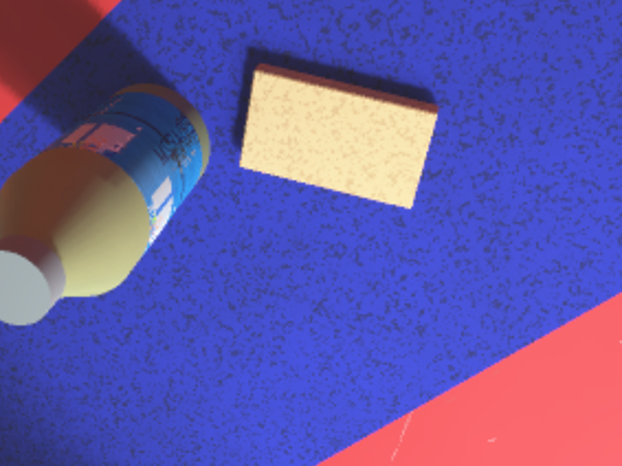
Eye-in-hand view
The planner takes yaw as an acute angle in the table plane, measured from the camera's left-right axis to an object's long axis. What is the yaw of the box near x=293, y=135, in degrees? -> about 11°
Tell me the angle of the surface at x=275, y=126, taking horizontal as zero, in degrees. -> about 0°
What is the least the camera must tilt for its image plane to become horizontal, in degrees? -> about 27°
